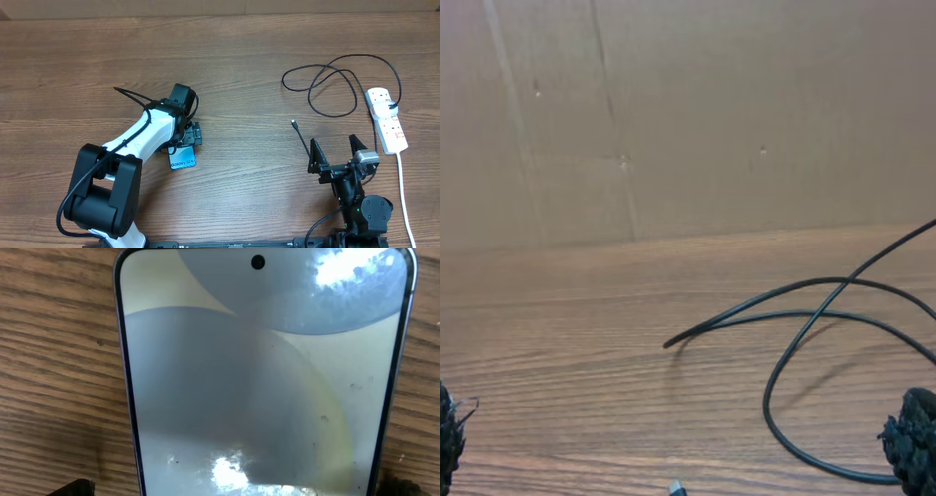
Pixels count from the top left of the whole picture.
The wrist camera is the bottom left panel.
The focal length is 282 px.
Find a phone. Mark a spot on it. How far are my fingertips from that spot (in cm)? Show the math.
Where the fingertips would meet: pixel (226, 495), depth ≈ 9.5 cm
Phone: pixel (254, 395), depth ≈ 8.3 cm
Forward = object depth - fingertip depth = 8.3 - 9.5 = -1.2 cm
Right of the fingertips ≈ 0.8 cm
Down from the fingertips ≈ -3.4 cm
Total distance = √(forward² + right² + down²) = √((-1.2)² + 0.8² + (-3.4)²) = 3.7 cm
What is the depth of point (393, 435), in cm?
9.0
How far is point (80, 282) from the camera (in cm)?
8.2
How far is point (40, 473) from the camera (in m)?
0.11
